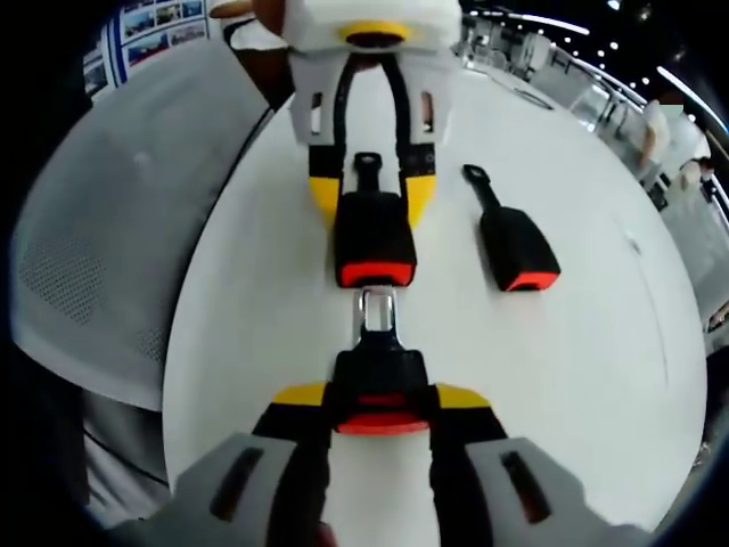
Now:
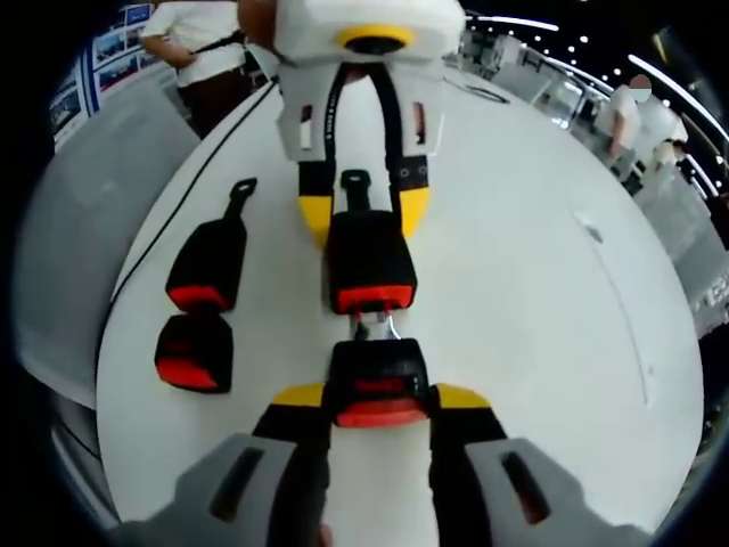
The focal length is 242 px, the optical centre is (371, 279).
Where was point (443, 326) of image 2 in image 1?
[561, 307]
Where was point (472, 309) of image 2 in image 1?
[574, 296]
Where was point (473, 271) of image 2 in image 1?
[570, 267]
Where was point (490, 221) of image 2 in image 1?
[573, 228]
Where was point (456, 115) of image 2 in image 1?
[521, 122]
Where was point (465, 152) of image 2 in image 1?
[542, 161]
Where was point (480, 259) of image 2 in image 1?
[573, 258]
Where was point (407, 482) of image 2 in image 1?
[547, 431]
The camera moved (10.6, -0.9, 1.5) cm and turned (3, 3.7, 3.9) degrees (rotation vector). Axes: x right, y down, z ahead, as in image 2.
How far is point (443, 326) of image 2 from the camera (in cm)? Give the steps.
In image 1: (561, 307)
Lens distortion: too large to triangulate
Depth ≈ 15.3 cm
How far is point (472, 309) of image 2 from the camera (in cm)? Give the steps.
In image 1: (574, 296)
Lens distortion: too large to triangulate
Depth ≈ 16.1 cm
